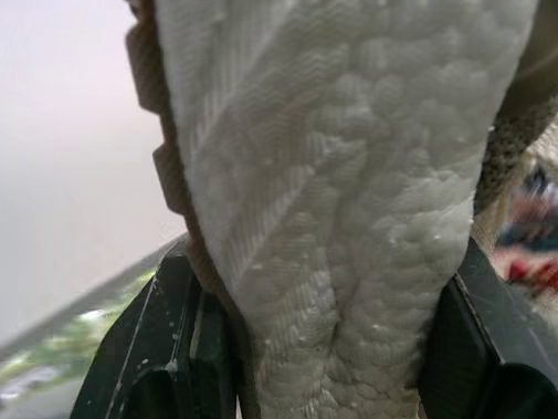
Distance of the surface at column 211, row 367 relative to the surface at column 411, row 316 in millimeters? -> 30 millimeters
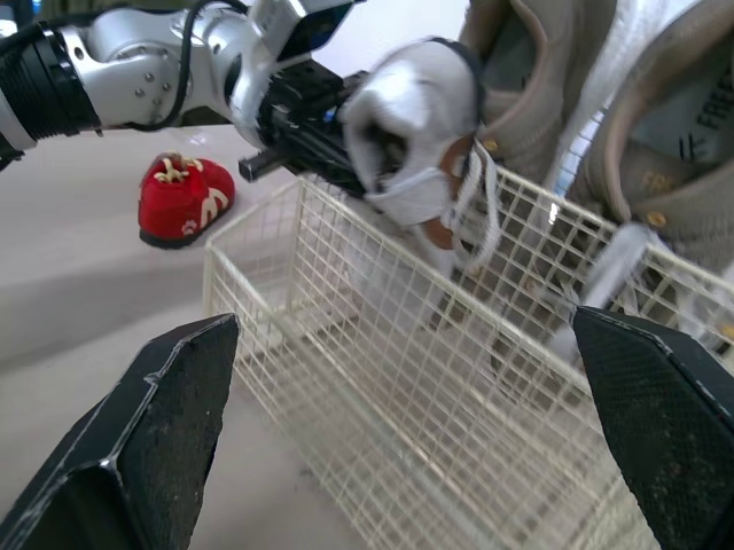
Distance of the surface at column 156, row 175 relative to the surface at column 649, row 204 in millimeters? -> 385 millimeters
